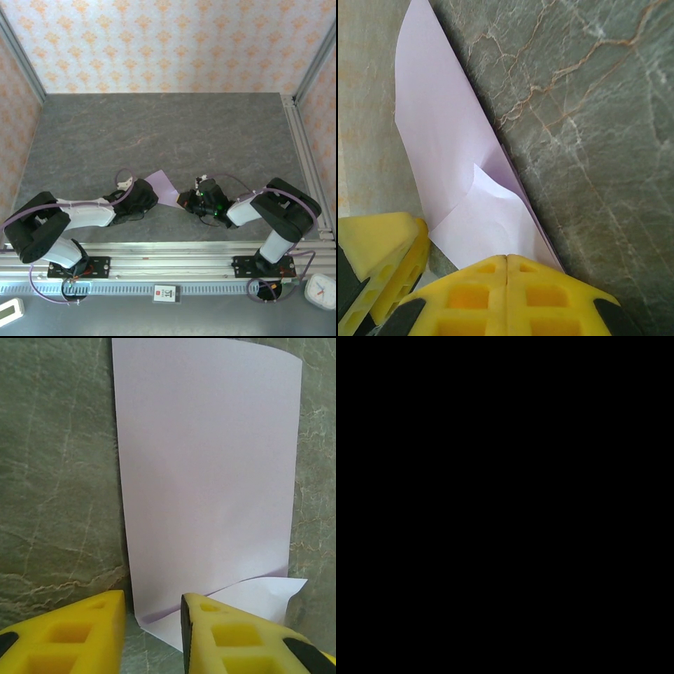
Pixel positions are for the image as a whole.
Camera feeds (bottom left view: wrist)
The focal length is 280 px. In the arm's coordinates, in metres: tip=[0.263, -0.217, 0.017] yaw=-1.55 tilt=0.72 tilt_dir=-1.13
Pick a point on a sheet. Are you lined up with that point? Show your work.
Sheet: at (206, 464)
Going straight down, the gripper lands at: (141, 600)
Gap right in the image ≈ 0.032 m
Gap up in the image ≈ 0.047 m
Image right, in the arm's axes = (cos(yaw), sin(yaw)) = (cos(-1.55), sin(-1.55)) = (0.021, -1.000)
Image up, in the arm's axes = (-sin(yaw), cos(yaw)) = (1.000, 0.021)
Move = gap right × image right + gap up × image up = 0.032 × (0.021, -1.000) + 0.047 × (1.000, 0.021) = (0.048, -0.031) m
New position = tip + move = (0.263, -0.217) + (0.048, -0.031) = (0.311, -0.248) m
Length of the move = √(0.048² + (-0.031)²) = 0.057 m
Lined up (within 0.02 m)? 0.057 ≥ 0.02, so no
